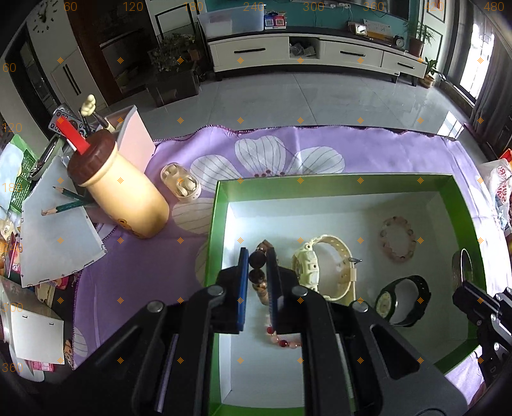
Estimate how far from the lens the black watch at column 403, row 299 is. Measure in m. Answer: 0.152 metres from the camera.
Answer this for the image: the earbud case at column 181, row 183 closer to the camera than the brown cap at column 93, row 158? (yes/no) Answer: no
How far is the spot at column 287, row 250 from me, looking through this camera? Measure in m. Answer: Depth: 0.203 metres.
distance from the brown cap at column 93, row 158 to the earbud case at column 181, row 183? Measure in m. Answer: Looks like 0.133 metres.
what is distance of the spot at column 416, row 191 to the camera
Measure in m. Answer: Depth: 0.175 metres.
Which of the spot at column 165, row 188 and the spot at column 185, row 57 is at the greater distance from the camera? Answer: The spot at column 185, row 57 lies farther out.
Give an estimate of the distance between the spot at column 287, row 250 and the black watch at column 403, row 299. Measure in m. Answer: It comes to 0.150 metres.
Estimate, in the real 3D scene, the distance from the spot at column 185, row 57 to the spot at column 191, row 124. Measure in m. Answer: Straight line: 0.731 metres.
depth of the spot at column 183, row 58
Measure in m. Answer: Depth: 1.222 metres.
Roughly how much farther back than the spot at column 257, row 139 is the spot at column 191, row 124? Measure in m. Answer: Just about 0.816 metres.
